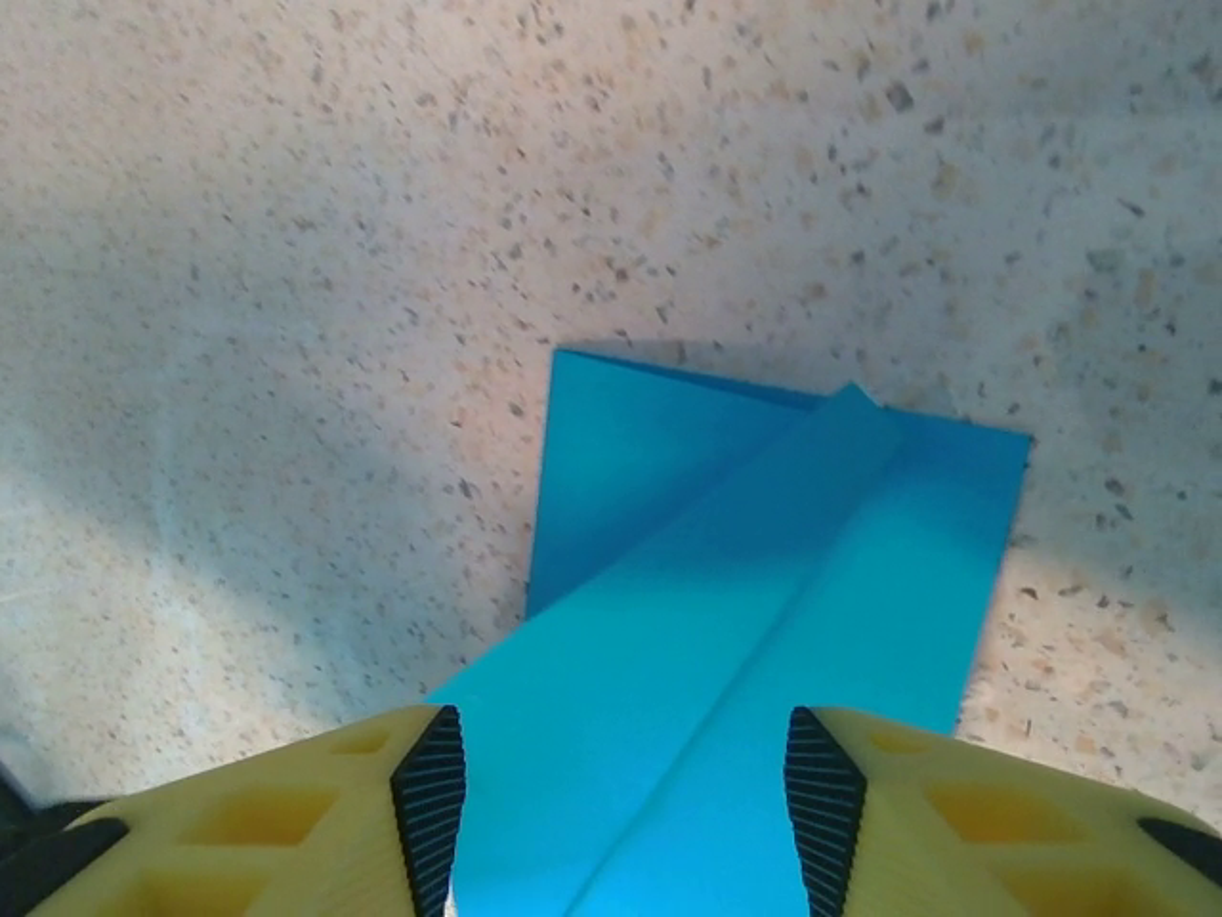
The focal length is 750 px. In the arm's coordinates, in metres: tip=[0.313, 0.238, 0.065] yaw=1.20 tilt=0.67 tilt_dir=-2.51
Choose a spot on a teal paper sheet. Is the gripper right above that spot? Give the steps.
Teal paper sheet: pixel (757, 553)
Spot straight below the gripper: (781, 628)
Gap right in the picture ≈ -0.006 m
Gap up in the picture ≈ 0.013 m
Picture right, in the arm's axes = (cos(yaw), sin(yaw)) = (cos(1.20), sin(1.20)) = (0.362, 0.932)
Picture up, in the arm's axes = (-sin(yaw), cos(yaw)) = (-0.932, 0.362)
Move = gap right * picture right + gap up * picture up = -0.006 * (0.362, 0.932) + 0.013 * (-0.932, 0.362) = (-0.014, -0.001) m
Target = tip + move = (0.313, 0.238) + (-0.014, -0.001) = (0.299, 0.237) m
Distance to move = sqrt((-0.014)^2 + (-0.001)^2) = 0.014 m
Lined up (within 0.02 m)? 0.014 < 0.02, so yes
